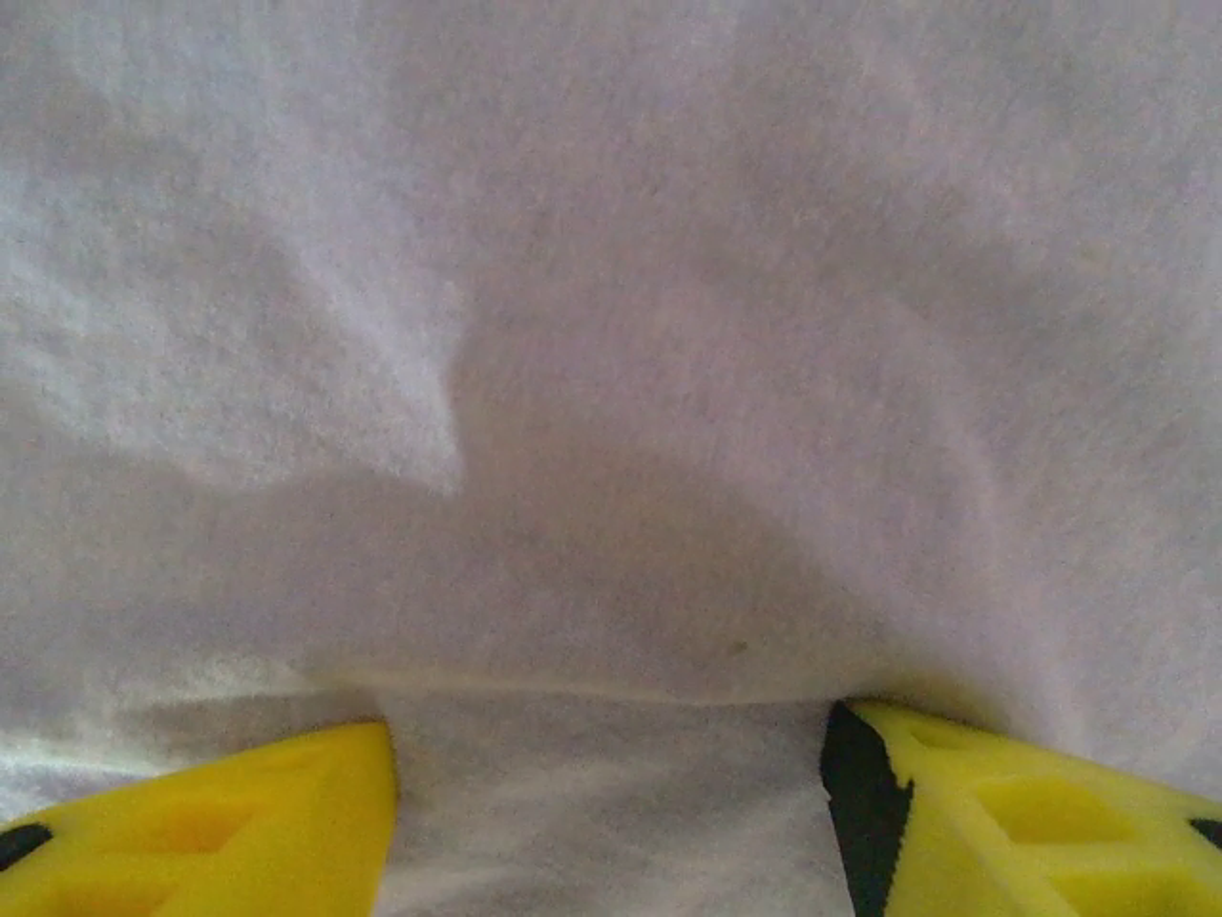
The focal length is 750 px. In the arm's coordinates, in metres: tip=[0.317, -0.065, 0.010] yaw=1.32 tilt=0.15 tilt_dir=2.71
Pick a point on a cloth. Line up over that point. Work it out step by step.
Cloth: pixel (611, 383)
Spot straight below the gripper: (611, 738)
Offset right in the image: about 0.002 m
Offset up in the image: about 0.046 m
Image right, in the arm's axes = (cos(yaw), sin(yaw)) = (cos(1.32), sin(1.32)) = (0.248, 0.969)
Image up, in the arm's axes = (-sin(yaw), cos(yaw)) = (-0.969, 0.248)
Move = offset right * image right + offset up * image up = 0.002 * (0.248, 0.969) + 0.046 * (-0.969, 0.248) = (-0.044, 0.013) m
New position = tip + move = (0.317, -0.065) + (-0.044, 0.013) = (0.273, -0.052) m
Distance to move = sqrt((-0.044)^2 + 0.013^2) = 0.046 m
Already lined up (within 0.02 m)? 0.046 >= 0.02, so no
